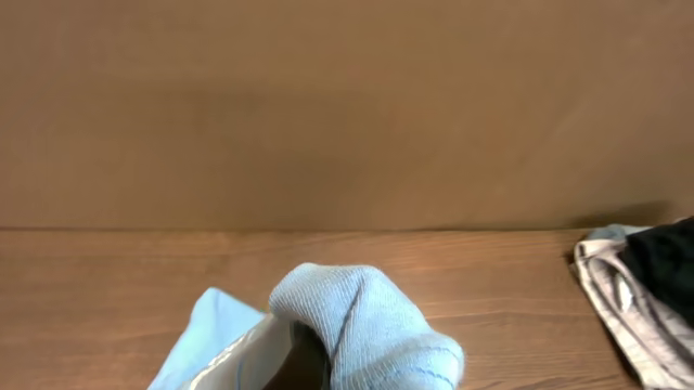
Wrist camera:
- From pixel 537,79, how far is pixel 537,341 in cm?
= 41.9
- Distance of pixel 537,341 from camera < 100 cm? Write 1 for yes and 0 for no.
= 1
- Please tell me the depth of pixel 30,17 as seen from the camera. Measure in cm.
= 26.0
